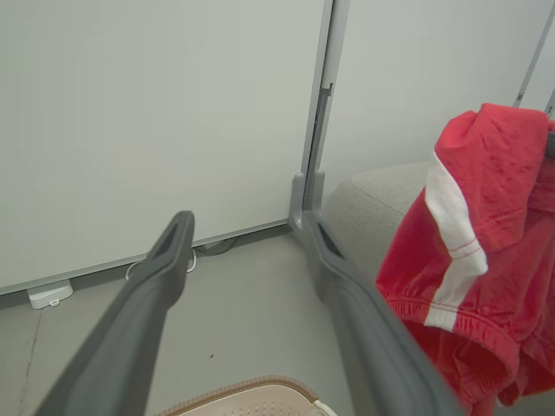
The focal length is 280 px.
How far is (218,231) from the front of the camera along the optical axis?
0.831 m

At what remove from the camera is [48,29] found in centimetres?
43.3

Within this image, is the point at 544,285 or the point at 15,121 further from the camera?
the point at 15,121

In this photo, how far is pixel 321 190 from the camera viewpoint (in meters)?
0.959

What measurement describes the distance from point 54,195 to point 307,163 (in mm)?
659

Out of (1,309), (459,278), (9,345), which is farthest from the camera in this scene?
(1,309)

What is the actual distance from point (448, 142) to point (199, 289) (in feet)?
2.338

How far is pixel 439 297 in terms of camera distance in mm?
191

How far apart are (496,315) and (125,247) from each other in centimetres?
74.0

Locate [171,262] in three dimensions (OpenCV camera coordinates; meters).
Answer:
(-0.030, 0.015, 0.078)

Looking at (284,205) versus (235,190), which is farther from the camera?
(284,205)

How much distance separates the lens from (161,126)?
60.8 cm

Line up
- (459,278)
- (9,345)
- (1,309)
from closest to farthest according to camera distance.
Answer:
1. (459,278)
2. (9,345)
3. (1,309)

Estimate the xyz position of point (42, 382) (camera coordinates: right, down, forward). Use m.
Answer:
(-0.455, 0.341, 0.507)

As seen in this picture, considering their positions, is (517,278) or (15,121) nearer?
(517,278)

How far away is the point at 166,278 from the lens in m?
0.076

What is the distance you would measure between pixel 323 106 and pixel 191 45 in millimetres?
399

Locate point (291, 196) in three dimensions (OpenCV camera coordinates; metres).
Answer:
(0.042, -0.037, 0.912)

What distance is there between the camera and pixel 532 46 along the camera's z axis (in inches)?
46.37

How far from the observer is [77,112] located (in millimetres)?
513

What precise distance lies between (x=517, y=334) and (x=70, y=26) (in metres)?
0.701

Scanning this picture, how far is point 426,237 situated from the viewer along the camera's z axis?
7.83 inches

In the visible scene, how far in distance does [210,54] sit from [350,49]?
0.392 metres
